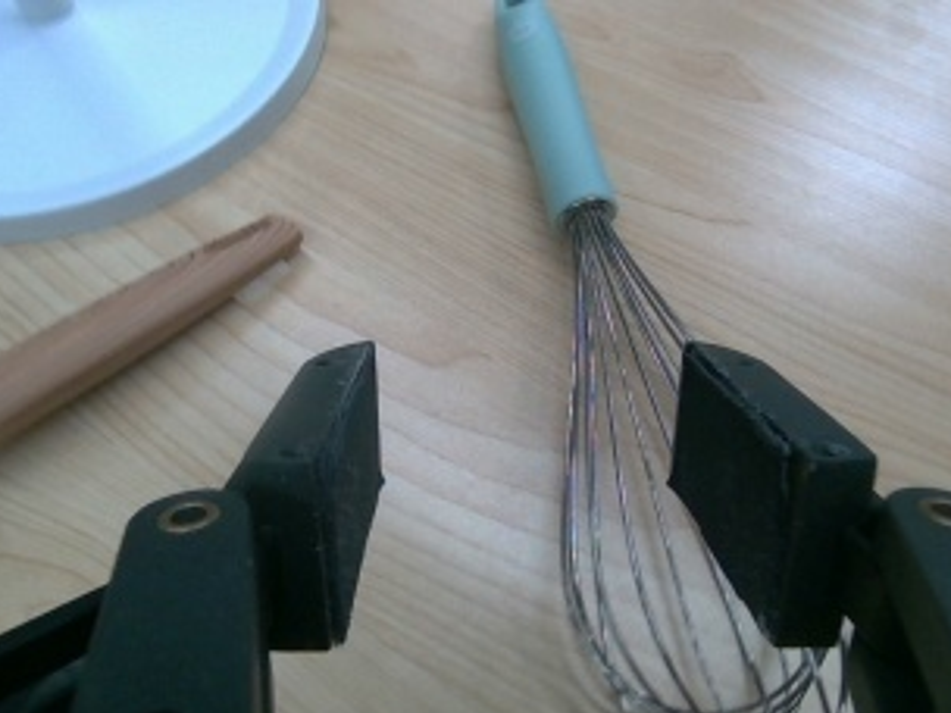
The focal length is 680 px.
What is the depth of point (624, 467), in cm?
19.9
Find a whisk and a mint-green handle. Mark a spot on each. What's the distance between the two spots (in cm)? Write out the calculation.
Whisk: pixel (705, 680), depth ~ 17.5 cm
Mint-green handle: pixel (533, 64), depth ~ 23.8 cm
Difference in the image plane ~ 19.3 cm
Depth difference = 23.8 - 17.5 = 6.3 cm
Straight-line distance = sqrt(difference in the image plane**2 + depth difference**2) = sqrt(19.3**2 + 6.3**2) = 20.3 cm
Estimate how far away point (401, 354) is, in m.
0.213
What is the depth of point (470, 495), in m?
0.194
